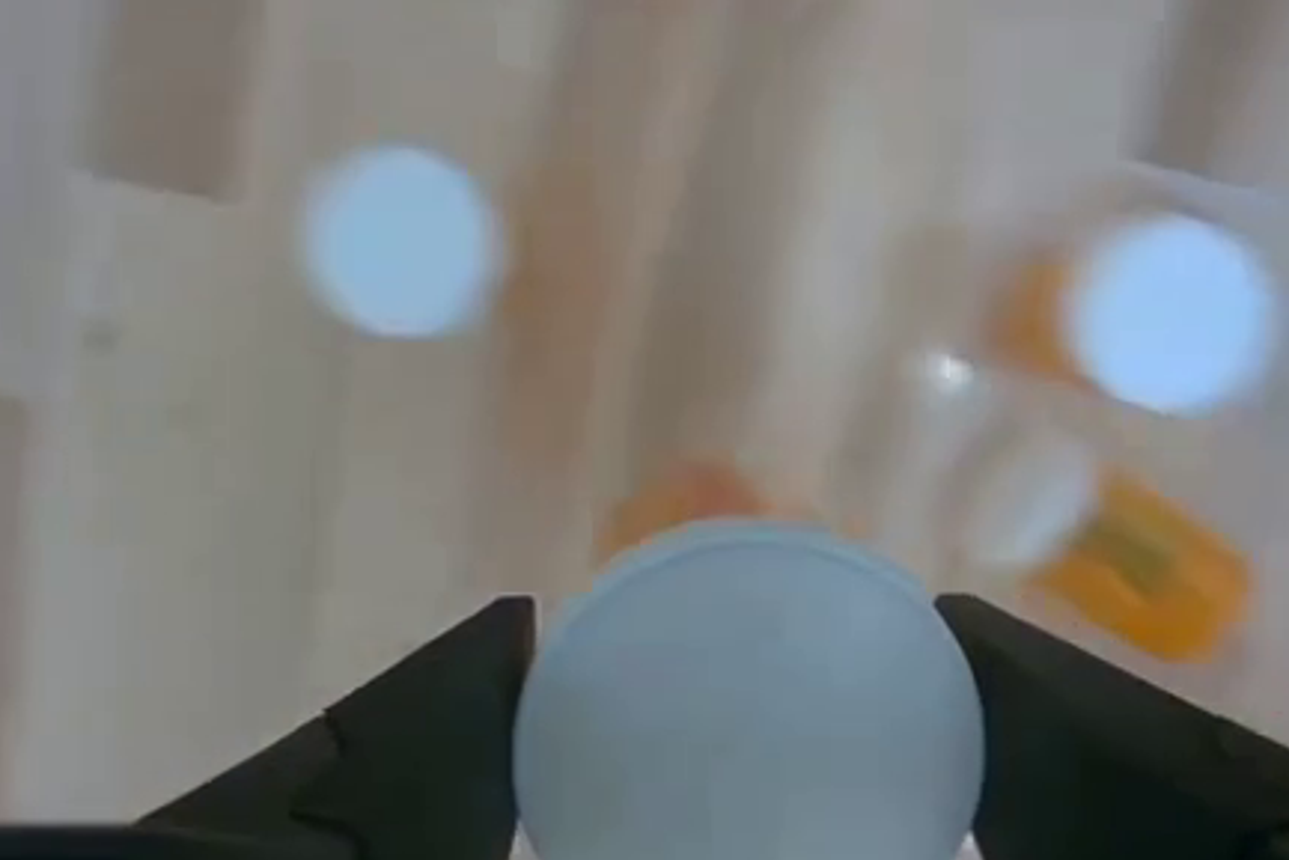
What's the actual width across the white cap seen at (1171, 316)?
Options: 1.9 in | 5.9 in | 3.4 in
1.9 in
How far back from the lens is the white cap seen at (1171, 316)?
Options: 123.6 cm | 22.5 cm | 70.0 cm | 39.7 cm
22.5 cm
